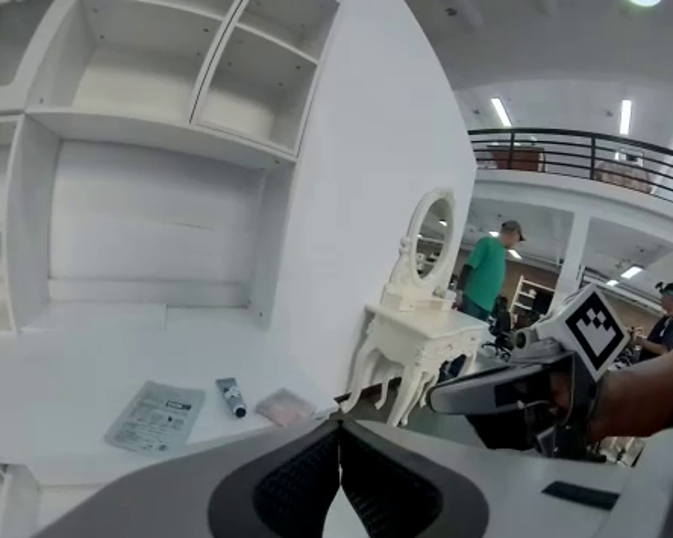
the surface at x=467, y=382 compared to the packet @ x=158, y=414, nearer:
surface at x=467, y=382
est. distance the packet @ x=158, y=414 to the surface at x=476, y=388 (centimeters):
42.4
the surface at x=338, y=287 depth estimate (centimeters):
115.6
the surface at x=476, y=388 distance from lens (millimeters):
158
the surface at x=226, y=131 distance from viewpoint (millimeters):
501
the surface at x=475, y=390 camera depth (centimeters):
15.8
